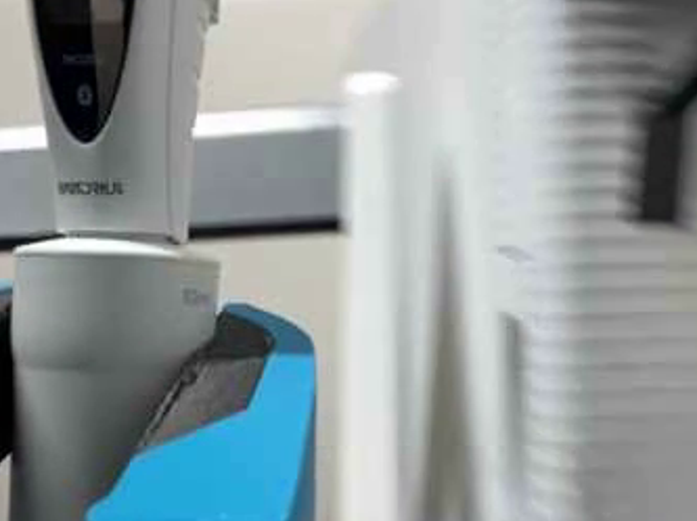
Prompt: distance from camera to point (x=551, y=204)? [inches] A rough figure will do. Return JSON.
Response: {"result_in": 10}

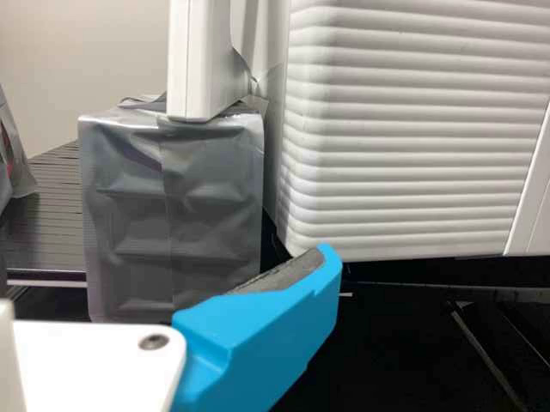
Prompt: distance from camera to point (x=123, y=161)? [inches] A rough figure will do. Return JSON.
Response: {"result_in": 8}

